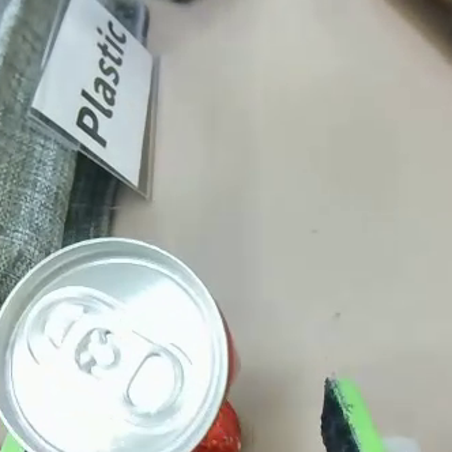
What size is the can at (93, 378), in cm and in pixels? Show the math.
Real size: about 5.1 cm
Endpoints: (24, 448), (196, 276)
Apparent size = sqrt((196 - 24)^2 + (448 - 276)^2) = 243 px
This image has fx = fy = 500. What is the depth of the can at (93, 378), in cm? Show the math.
Distance = focal length * real size / apparent size = 500 * 5.1 / 243 = 10.5 cm
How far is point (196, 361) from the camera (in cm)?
9.9
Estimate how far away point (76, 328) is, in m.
0.104
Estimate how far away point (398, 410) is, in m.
0.182
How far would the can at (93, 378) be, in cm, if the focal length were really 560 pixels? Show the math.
Distance = focal length * real size / apparent size = 560 * 5.1 / 243 = 11.8 cm
